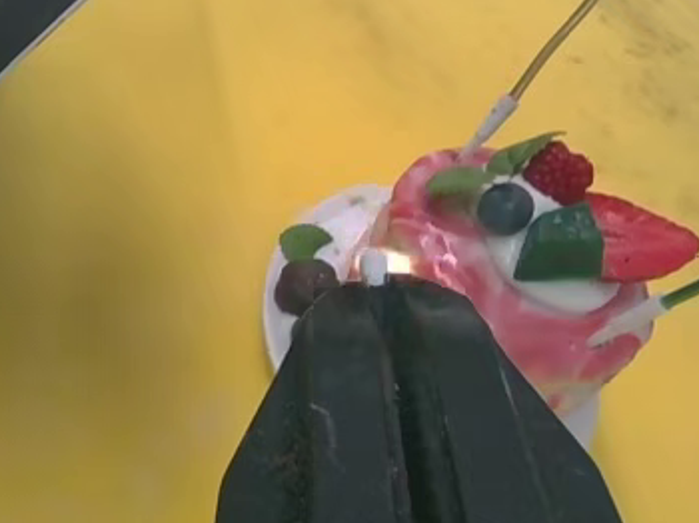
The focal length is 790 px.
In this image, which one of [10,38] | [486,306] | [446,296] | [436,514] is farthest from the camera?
[486,306]

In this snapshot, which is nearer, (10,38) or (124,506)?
(10,38)

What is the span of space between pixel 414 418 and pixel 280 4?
1.043 feet

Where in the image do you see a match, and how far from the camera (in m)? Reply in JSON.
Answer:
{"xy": [376, 266], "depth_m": 0.102}

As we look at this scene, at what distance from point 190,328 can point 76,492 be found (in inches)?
2.38

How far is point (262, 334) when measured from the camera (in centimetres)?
25.3

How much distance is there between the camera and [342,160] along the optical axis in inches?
12.30

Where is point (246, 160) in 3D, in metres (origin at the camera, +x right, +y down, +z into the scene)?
(-0.039, -0.039, 0.294)

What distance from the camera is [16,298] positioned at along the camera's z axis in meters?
0.230

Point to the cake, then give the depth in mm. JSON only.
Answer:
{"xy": [526, 254], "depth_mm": 204}

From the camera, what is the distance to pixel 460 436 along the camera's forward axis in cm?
6.7

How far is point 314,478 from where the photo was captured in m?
0.063

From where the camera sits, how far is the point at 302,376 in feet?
0.243

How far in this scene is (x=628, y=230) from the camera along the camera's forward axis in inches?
8.42

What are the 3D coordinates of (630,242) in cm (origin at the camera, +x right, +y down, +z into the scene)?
(7.5, -0.5, 21.1)

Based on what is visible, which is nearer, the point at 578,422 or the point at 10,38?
the point at 10,38

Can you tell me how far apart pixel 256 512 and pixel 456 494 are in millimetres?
16

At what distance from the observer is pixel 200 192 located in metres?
0.278

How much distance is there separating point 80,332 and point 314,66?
0.546ft
